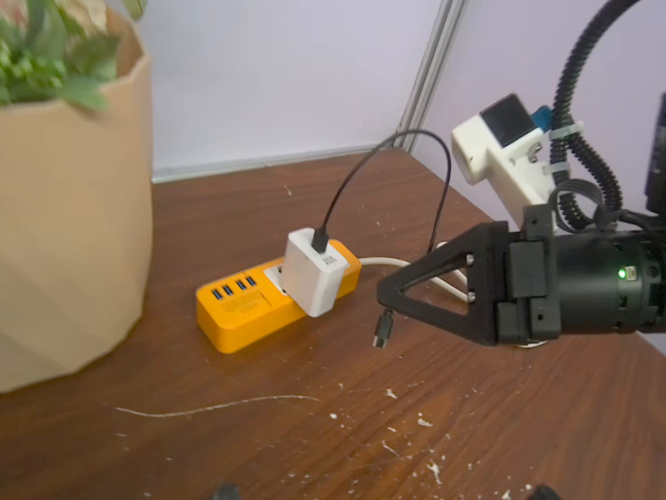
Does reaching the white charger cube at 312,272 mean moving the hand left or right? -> left
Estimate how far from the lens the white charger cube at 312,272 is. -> roughly 11.5 inches
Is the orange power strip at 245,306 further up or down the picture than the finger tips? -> up
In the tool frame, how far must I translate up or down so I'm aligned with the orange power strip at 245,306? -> down by 2.4 inches
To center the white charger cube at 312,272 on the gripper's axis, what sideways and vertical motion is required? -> left by 2.1 inches; down by 1.3 inches
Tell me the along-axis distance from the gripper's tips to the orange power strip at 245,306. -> roughly 7.8 inches
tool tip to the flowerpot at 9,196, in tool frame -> left by 5.9 inches; up by 2.1 inches; forward by 3.3 inches
